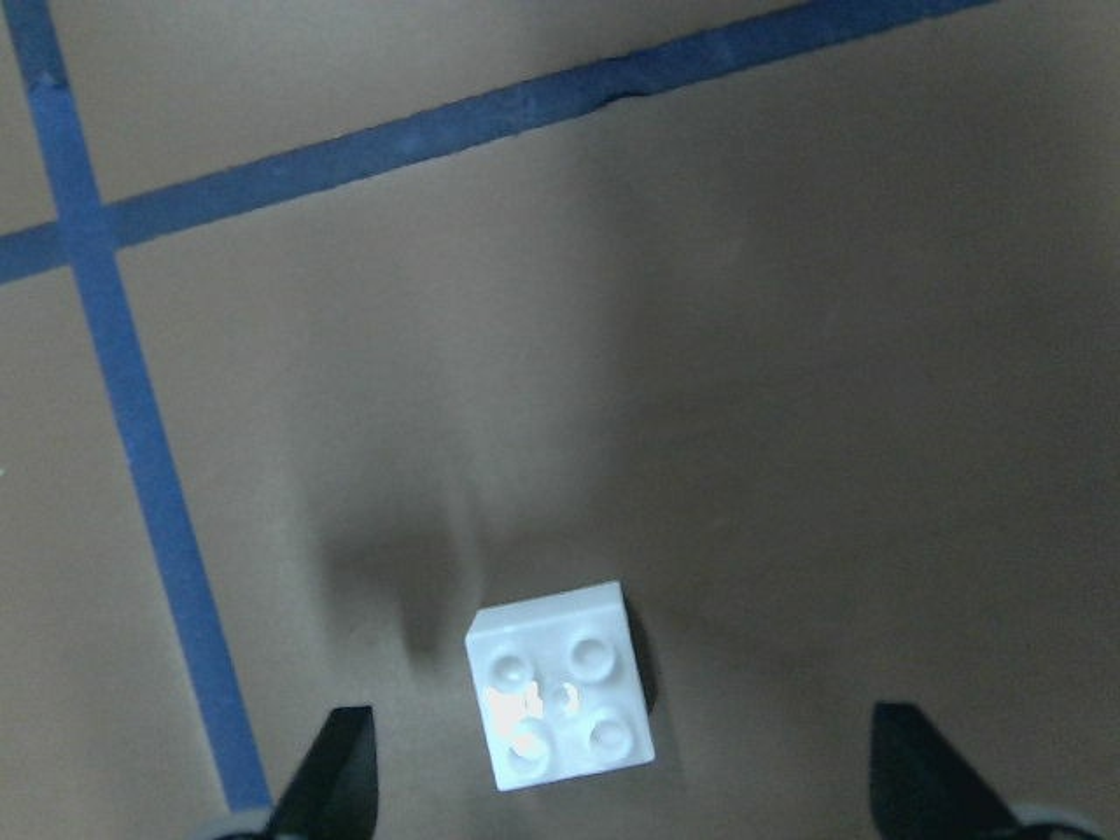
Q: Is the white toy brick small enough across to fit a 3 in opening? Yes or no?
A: Yes.
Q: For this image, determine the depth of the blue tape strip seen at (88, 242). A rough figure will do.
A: About 7 in.
